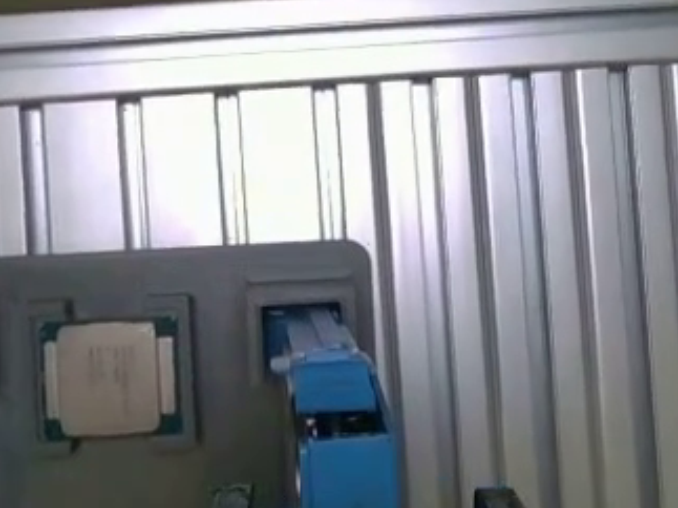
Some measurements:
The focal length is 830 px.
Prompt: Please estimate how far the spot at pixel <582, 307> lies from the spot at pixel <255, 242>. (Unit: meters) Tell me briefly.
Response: Somewhere around 0.134 meters.

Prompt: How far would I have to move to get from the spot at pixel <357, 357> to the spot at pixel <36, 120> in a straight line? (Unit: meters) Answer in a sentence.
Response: It's about 0.205 meters.

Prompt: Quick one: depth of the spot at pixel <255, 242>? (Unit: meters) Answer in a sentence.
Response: The spot at pixel <255, 242> sits about 0.329 meters away.

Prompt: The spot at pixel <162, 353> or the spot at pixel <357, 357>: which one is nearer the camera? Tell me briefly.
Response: The spot at pixel <357, 357>.

